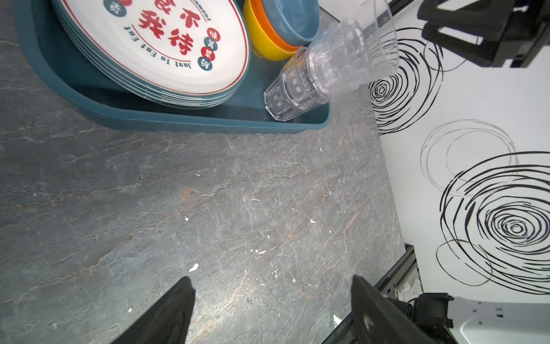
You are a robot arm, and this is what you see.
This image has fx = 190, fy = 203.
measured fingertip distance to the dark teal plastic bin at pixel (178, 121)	15.2 cm
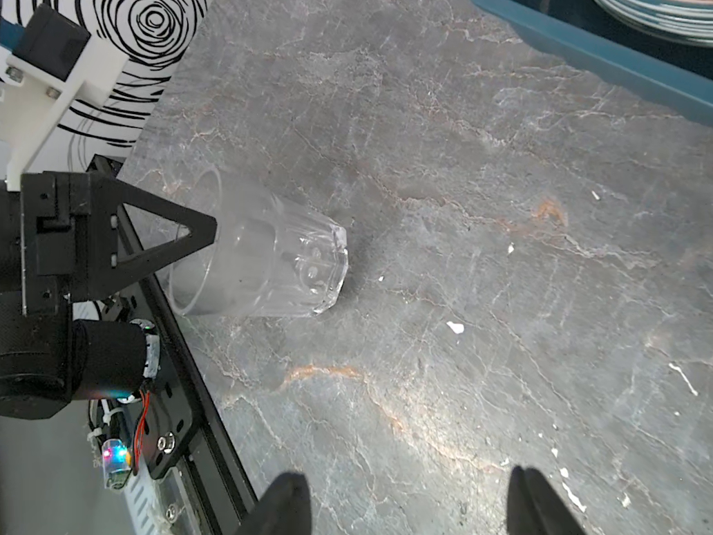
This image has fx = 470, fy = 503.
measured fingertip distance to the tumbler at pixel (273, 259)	21.6 cm
